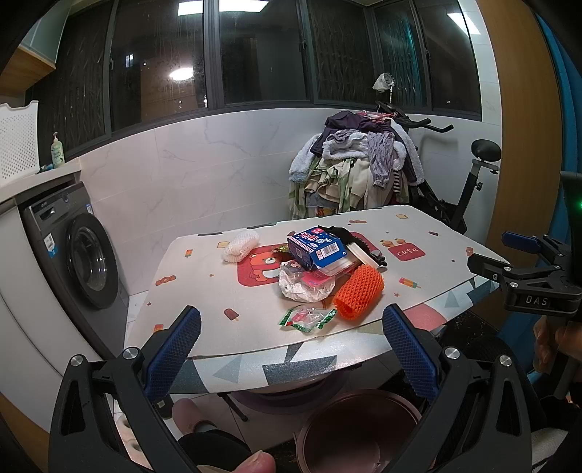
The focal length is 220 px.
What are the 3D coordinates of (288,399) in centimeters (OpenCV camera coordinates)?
(-0.1, 49.9, 58.2)

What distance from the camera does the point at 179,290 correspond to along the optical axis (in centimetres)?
49.1

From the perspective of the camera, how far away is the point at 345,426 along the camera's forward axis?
1.310 ft

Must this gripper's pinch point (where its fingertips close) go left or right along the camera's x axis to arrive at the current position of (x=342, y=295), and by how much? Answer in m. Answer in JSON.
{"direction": "right", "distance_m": 0.092}

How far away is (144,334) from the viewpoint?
1.185 feet

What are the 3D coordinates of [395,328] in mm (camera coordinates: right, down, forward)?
(52, 43, 96)

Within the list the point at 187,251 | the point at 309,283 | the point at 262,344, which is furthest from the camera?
the point at 187,251

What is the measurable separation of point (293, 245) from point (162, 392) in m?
0.412

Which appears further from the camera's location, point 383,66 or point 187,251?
point 383,66

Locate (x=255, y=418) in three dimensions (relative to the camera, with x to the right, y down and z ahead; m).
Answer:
(-0.117, 0.611, 0.591)

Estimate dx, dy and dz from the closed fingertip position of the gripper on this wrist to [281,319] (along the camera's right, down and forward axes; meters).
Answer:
(-0.015, 0.110, 0.271)

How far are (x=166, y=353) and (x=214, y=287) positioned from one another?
448 millimetres

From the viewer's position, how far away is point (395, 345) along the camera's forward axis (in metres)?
0.094

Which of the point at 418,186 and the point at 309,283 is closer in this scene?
the point at 309,283

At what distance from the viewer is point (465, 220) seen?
48.11 inches

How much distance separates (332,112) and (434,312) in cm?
147.6

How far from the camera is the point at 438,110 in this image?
1233 millimetres

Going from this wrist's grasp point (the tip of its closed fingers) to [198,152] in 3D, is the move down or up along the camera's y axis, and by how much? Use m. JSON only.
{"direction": "up", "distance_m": 0.545}

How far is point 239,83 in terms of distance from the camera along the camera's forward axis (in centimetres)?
120.9

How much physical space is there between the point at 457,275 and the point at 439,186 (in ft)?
4.193

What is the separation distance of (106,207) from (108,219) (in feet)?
0.244

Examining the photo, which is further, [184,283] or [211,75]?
[211,75]

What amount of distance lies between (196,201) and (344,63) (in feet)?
5.617

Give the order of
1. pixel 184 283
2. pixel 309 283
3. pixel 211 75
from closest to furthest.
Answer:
pixel 309 283 → pixel 184 283 → pixel 211 75

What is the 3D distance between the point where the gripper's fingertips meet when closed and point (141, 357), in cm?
8.8

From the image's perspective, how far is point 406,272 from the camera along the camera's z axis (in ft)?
1.570

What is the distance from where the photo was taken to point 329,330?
0.369m
